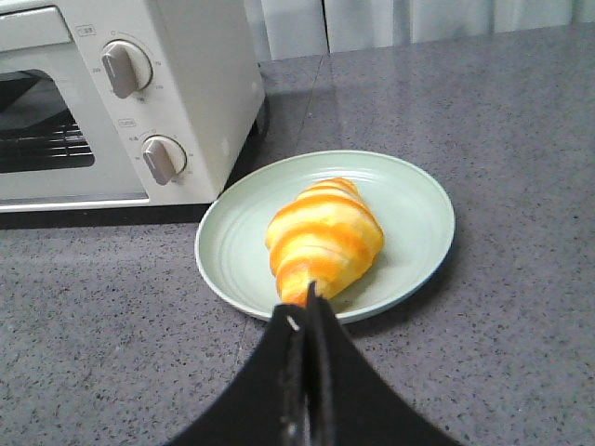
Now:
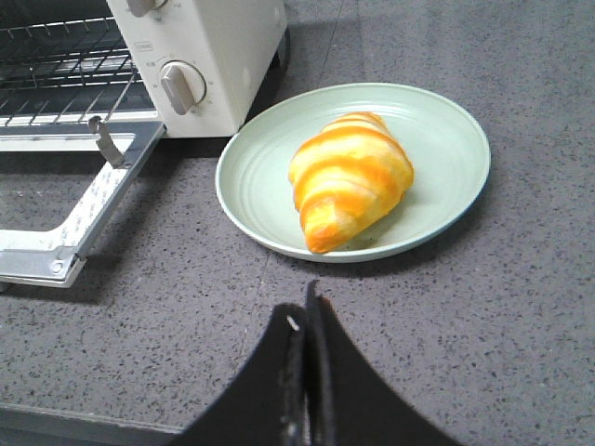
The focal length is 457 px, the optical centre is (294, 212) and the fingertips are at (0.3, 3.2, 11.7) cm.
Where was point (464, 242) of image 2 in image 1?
[435, 303]
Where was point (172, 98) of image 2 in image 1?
[153, 170]
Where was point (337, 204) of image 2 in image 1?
[311, 270]
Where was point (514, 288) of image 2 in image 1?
[483, 348]
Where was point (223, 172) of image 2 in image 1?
[203, 238]
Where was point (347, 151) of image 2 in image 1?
[320, 218]
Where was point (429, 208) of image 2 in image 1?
[400, 270]
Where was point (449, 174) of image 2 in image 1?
[419, 236]
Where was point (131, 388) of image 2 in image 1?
out of view
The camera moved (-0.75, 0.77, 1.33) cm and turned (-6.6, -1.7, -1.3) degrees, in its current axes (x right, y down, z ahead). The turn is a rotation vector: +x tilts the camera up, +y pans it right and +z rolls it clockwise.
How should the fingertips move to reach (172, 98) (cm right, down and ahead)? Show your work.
Match in image 1: (153, 170)
Lens distortion: small, but there's too little parallax to triangulate reliably
Depth by eye: about 34.0 cm
Right of the camera = (x - centre x) * depth / focal length = (172 - 294) * 34.0 / 457 = -9.1 cm
Down from the camera = (y - centre y) * depth / focal length = (98 - 212) * 34.0 / 457 = -8.5 cm
Offset = (right, down, depth) - fingertips = (-9.1, -8.5, 34.0) - (0.3, 3.2, 11.7) = (-9.4, -11.7, 22.3) cm
Would closing now pinch that exact spot? no
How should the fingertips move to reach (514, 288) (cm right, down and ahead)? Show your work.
Match in image 1: (483, 348)
Lens distortion: small
Corrected for the turn = (483, 348) rotated by (6.6, 1.7, 1.3) degrees = (491, 298)
Parallax in x = 491 - 514 = -23 px
Pixels from centre = 491 - 294 = 197 px
Depth = (focal length * move right - pixels from centre * move ahead) / parallax = (457 * (-0.75) - 197 * 1.33) / (-23) = (-342.75 - 262.01) / (-23) = -604.76 / (-23) = 26.3 cm
Right of the camera: about 12.5 cm
Down from the camera: about 4.3 cm
Offset = (right, down, depth) - fingertips = (12.5, 4.3, 26.3) - (0.3, 3.2, 11.7) = (12.2, 1.1, 14.6) cm
Would closing now pinch that exact spot? no
